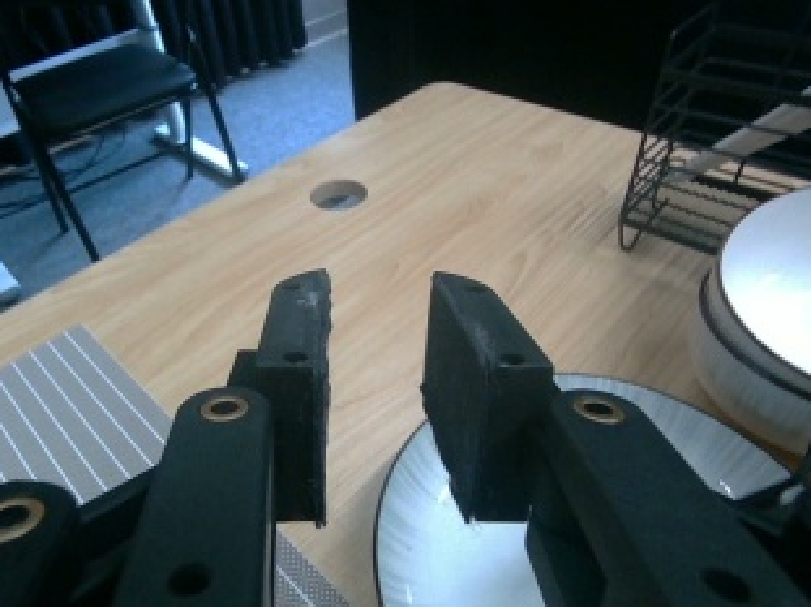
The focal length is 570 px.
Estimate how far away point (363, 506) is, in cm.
28.1
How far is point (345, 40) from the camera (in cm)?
258.7
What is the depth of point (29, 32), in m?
1.719
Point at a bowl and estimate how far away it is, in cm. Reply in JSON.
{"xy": [783, 324], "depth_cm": 24.0}
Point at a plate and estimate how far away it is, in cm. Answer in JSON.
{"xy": [455, 569], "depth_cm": 24.1}
